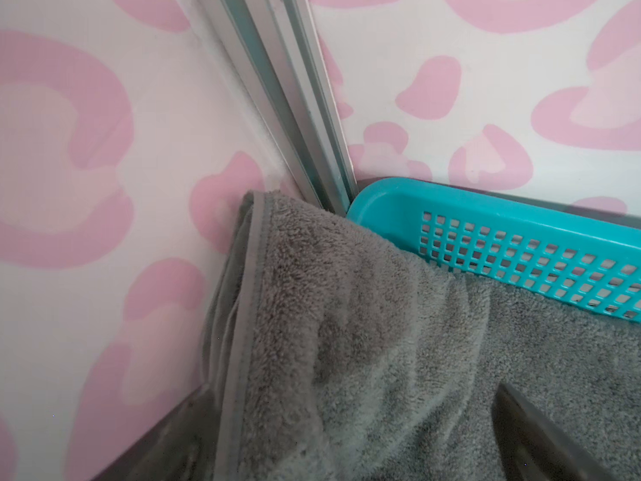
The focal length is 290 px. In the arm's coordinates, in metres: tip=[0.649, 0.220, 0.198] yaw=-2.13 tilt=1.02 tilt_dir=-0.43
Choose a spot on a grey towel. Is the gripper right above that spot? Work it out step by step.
Grey towel: pixel (361, 350)
Where the gripper would land: (378, 410)
Offset right in the image ≈ -0.006 m
Offset up in the image ≈ 0.026 m
Image right, in the arm's axes = (cos(yaw), sin(yaw)) = (cos(-2.13), sin(-2.13)) = (-0.531, -0.848)
Image up, in the arm's axes = (-sin(yaw), cos(yaw)) = (0.848, -0.531)
Move = offset right × image right + offset up × image up = -0.006 × (-0.531, -0.848) + 0.026 × (0.848, -0.531) = (0.025, -0.009) m
Target = tip + move = (0.649, 0.220) + (0.025, -0.009) = (0.674, 0.211) m
Distance to move = √(0.025² + (-0.009)²) = 0.027 m
Lined up (within 0.02 m)? 0.027 ≥ 0.02, so no
